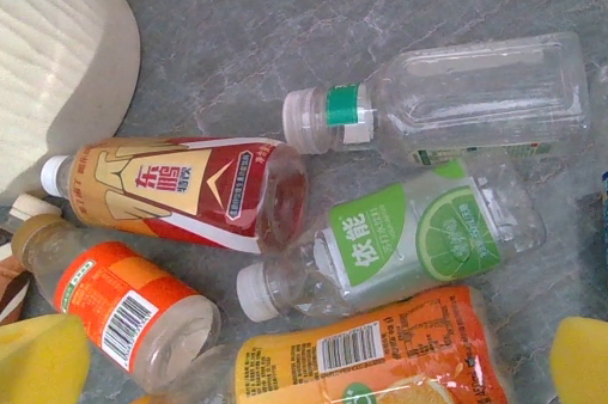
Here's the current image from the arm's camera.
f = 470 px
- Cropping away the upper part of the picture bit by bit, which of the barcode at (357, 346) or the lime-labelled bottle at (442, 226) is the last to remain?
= the barcode
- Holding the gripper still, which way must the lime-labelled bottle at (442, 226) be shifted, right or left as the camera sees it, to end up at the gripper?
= left
